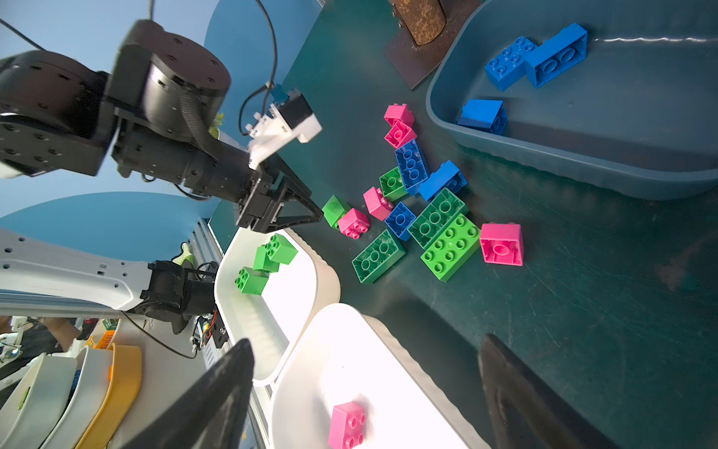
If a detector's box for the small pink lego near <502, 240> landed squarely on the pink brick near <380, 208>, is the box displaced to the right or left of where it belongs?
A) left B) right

A

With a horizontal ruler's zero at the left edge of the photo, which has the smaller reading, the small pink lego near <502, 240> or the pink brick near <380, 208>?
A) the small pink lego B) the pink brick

B

